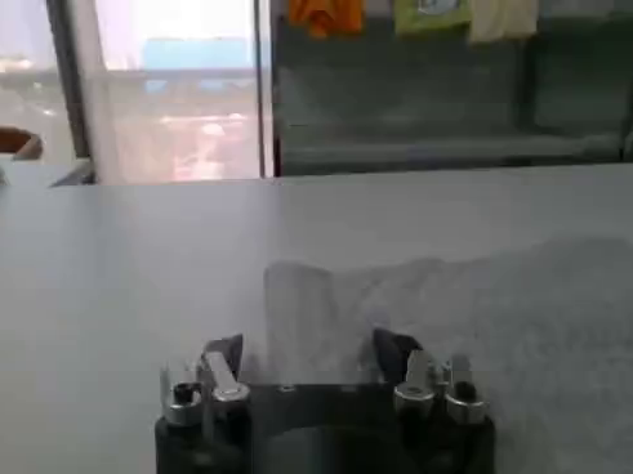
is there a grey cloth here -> Yes.
